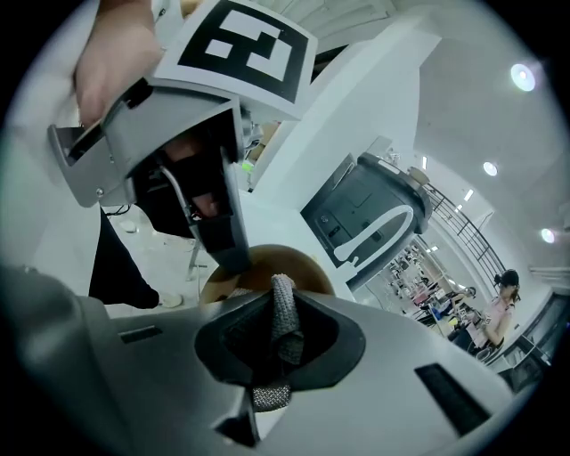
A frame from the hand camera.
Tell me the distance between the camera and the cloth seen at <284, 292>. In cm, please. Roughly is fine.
8 cm
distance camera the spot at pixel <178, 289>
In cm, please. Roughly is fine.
73 cm
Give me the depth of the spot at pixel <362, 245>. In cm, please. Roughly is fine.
64 cm
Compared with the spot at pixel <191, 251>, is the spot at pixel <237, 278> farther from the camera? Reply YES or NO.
NO
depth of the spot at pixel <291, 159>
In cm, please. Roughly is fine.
59 cm
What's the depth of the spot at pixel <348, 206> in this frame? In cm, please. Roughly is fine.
74 cm
